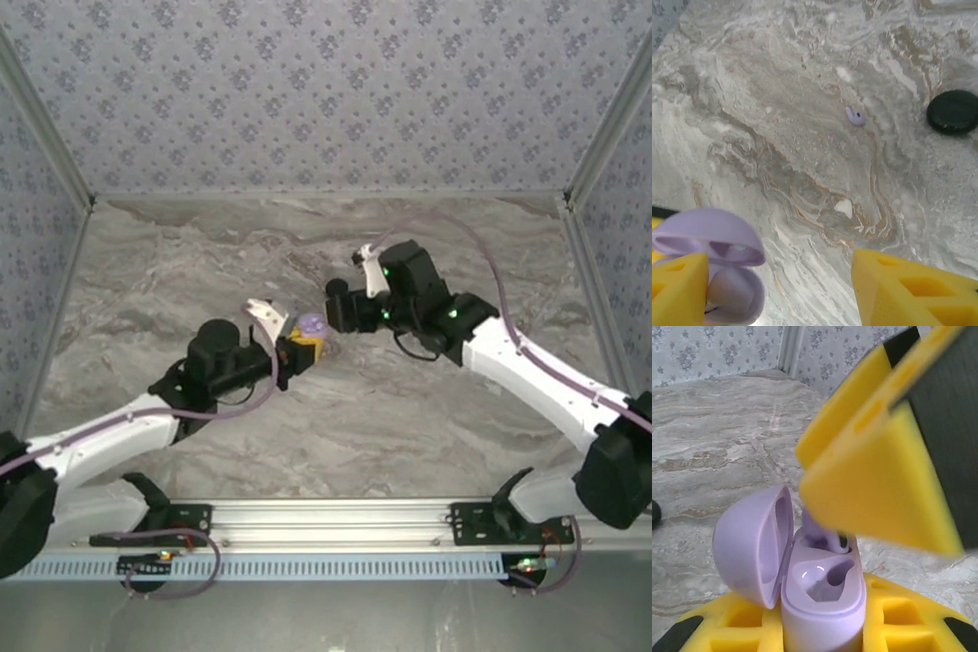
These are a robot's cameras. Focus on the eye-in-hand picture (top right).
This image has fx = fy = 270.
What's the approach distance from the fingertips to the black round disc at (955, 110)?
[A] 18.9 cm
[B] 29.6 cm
A
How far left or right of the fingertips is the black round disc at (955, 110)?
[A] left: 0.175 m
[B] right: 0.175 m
B
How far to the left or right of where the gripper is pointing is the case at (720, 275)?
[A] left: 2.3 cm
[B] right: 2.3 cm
A
